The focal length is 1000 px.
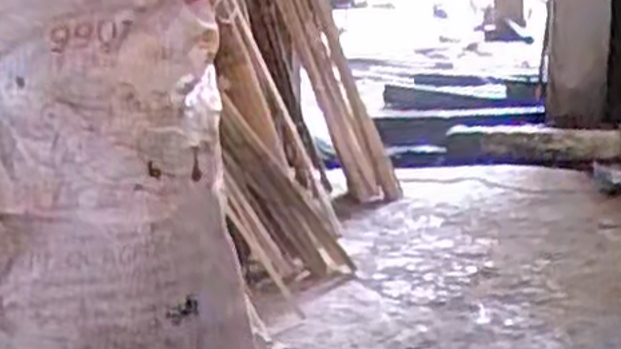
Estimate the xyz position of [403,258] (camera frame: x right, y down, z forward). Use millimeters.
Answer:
(204, 183, 2170)

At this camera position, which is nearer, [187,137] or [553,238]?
[187,137]

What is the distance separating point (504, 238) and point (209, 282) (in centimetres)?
106.1

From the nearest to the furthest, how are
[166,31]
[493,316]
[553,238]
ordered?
[166,31], [493,316], [553,238]

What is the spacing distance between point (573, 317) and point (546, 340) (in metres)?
0.148

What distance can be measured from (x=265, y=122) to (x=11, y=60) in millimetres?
1009

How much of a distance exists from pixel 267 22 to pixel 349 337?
944 mm

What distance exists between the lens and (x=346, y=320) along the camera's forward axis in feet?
5.902

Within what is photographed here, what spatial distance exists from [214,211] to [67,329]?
0.830 feet

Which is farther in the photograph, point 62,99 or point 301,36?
point 301,36

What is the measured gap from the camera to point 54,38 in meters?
1.298

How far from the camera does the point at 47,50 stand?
1.308 meters

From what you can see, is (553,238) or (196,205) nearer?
(196,205)

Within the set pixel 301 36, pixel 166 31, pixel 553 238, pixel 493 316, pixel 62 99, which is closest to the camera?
pixel 62 99

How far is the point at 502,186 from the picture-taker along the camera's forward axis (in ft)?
9.313

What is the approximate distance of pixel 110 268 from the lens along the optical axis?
132.5cm

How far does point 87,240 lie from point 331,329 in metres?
0.577

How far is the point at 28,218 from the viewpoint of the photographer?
4.253 feet

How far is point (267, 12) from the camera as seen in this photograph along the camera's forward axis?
237.0cm

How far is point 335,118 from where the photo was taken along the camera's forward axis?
9.637ft

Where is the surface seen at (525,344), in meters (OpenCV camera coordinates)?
(0.357, 0.282, 1.646)

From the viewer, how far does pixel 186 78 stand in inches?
55.43

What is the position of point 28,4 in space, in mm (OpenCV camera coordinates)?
(-362, -219, 1314)
